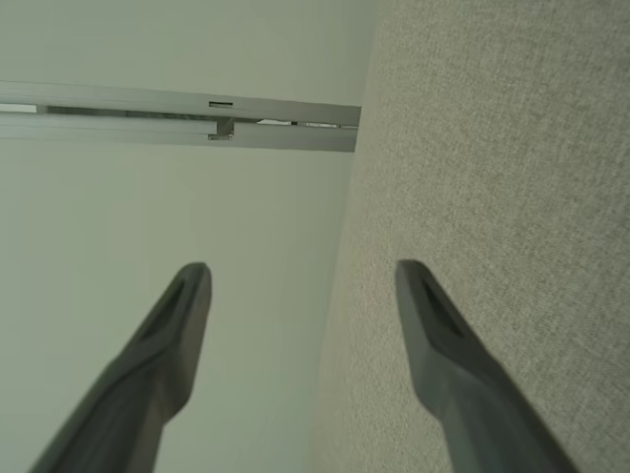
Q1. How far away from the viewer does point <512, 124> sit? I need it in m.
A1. 0.178 metres or so.

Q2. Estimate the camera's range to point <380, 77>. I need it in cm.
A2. That's 32.4 centimetres.

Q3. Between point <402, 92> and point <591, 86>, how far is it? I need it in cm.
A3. Approximately 14.3 centimetres.

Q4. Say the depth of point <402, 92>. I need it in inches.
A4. Its depth is about 10.9 inches.

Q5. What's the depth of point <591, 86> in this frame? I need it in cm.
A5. It's about 14.4 centimetres away.

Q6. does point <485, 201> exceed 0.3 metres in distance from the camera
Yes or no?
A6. no

